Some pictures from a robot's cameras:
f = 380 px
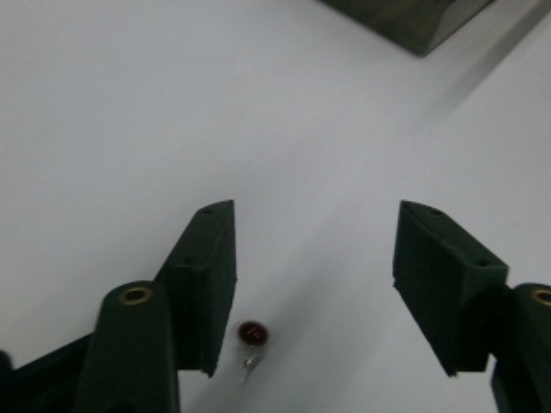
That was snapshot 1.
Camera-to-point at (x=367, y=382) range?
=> 140 millimetres
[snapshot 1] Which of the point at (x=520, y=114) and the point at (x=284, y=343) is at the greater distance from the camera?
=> the point at (x=520, y=114)
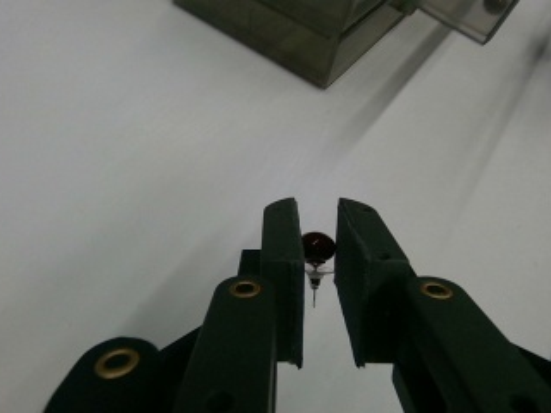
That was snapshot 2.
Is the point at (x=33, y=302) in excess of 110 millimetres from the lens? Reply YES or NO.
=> YES
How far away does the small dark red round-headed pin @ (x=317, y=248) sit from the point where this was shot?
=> 98 millimetres
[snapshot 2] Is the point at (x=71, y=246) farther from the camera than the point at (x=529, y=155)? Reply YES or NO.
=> NO
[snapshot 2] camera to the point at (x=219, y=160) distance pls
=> 202 millimetres
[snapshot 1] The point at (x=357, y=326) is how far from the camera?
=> 150 millimetres
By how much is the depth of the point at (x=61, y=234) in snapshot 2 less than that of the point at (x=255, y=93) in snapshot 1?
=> 44 millimetres
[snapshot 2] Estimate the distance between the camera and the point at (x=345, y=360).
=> 157 millimetres
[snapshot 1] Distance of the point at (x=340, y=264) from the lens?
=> 164 millimetres
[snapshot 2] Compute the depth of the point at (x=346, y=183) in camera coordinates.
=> 205 millimetres
